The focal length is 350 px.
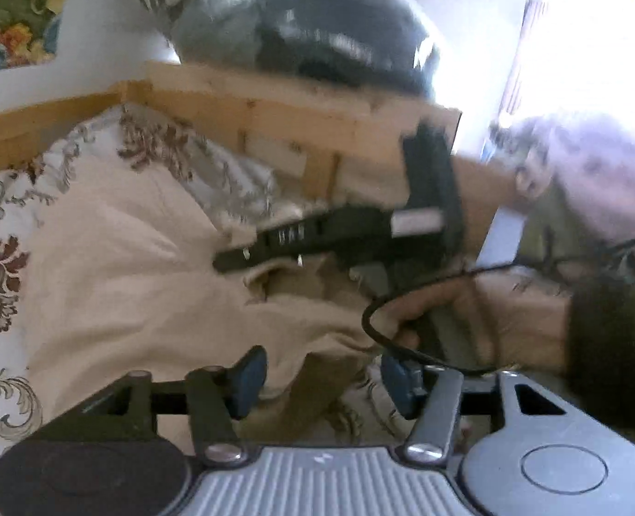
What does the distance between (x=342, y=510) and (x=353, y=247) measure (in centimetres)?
17.2

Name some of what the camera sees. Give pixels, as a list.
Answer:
- beige garment [136,274]
- black cable [368,321]

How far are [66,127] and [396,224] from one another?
676 millimetres

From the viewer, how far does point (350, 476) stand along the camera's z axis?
0.05 m

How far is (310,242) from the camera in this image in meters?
0.21

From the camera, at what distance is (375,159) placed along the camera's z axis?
1.608 ft

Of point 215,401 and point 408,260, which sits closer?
point 215,401

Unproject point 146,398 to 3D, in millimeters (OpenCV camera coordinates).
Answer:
(-44, 36, 76)

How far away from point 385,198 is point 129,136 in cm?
44.5

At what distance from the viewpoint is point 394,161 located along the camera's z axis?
47.9 cm

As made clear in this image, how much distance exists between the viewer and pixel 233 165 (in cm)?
55.4

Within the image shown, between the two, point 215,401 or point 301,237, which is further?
point 301,237

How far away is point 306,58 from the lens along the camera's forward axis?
44.3cm

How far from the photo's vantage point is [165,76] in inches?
24.57

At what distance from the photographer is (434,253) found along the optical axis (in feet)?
0.66

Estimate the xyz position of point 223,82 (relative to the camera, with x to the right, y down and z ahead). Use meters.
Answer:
(-0.178, -0.330, 0.574)

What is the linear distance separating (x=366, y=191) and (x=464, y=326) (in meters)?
0.38

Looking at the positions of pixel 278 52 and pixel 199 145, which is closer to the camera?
pixel 278 52
